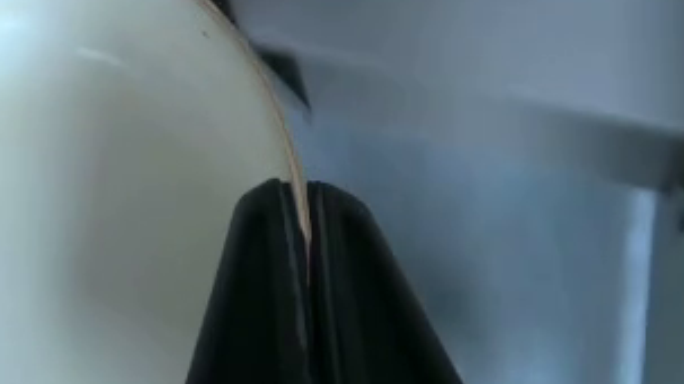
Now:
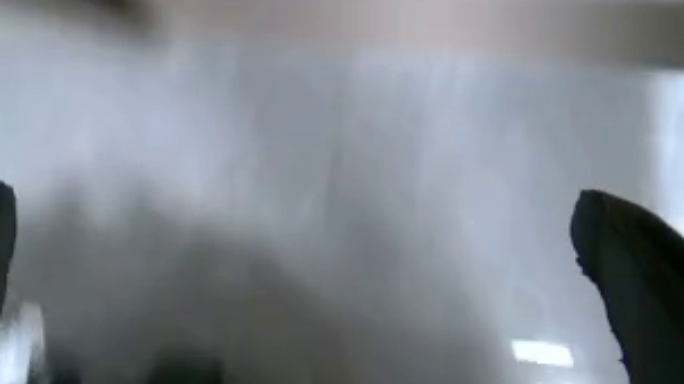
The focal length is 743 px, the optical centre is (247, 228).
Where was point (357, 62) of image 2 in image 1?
[417, 149]
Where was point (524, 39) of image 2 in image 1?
[529, 145]
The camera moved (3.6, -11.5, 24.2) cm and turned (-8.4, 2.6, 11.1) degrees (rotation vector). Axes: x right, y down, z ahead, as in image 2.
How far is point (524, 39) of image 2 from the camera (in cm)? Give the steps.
Match in image 1: (529, 145)
Lens distortion: small
Without the rotation = (529, 145) rotated by (8.4, -2.6, -11.1) degrees = (468, -16)
Disparity in x = 468 - 524 = -56 px
Pixels from centre = 468 - 247 = 221 px
Depth = (focal length · move right - pixels from centre · move ahead) / disparity = (743 · 3.6 - 221 · 24.2) / (-56) = (2674.8 - 5348.2) / (-56) = -2673.4 / (-56) = 47.7 cm
